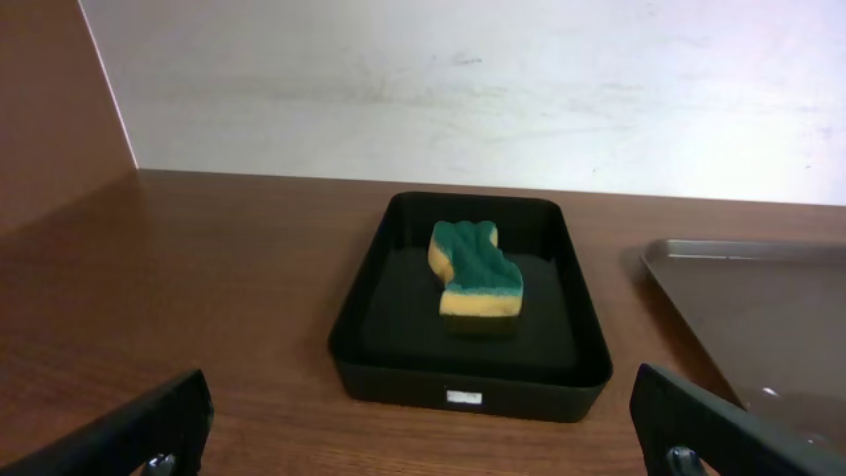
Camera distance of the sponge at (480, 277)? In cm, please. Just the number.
37.1

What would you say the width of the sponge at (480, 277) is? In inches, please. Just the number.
3.3

